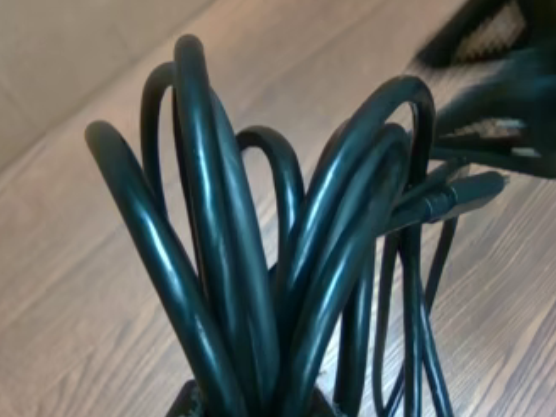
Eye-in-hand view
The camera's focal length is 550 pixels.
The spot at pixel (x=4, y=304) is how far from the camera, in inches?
Approximately 23.0 in.
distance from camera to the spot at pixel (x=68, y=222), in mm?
Approximately 617 mm.
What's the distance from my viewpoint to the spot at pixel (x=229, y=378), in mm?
Approximately 73 mm.
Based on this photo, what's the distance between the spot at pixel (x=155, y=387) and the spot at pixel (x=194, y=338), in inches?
Approximately 19.6 in.
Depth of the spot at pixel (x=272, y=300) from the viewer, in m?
Approximately 0.082 m.
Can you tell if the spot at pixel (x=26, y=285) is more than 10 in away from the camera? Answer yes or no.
Yes.
